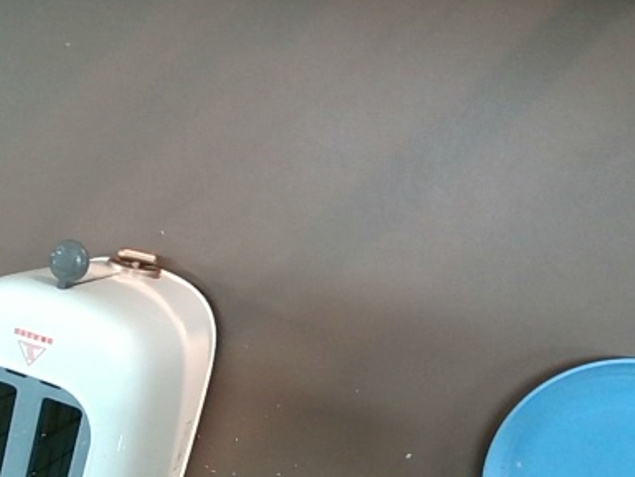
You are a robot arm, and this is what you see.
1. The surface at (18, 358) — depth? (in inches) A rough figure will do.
around 14in
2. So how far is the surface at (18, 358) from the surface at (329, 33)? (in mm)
around 315mm
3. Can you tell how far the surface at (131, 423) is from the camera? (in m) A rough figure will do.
around 0.35m
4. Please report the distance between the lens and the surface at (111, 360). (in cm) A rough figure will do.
around 34cm
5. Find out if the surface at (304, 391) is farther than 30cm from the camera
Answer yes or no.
yes
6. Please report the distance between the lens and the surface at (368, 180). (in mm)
around 487mm
